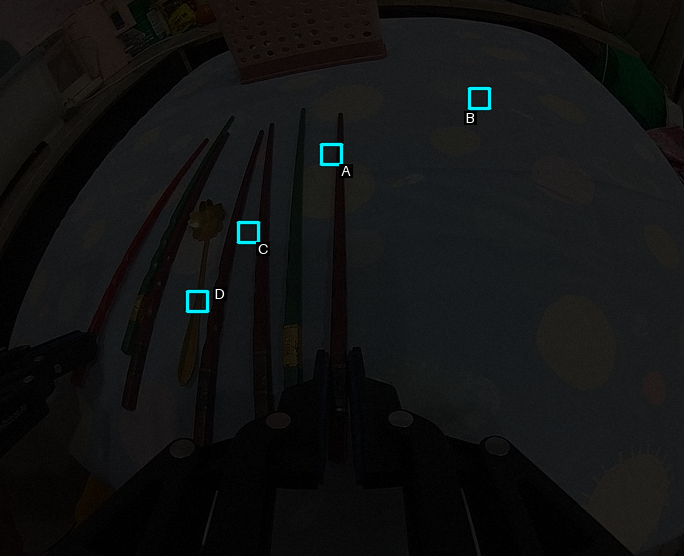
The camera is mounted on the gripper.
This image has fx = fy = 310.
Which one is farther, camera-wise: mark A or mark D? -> mark A
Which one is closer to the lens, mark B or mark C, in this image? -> mark C
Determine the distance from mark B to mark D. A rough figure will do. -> around 10 inches
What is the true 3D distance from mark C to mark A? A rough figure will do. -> around 3 inches
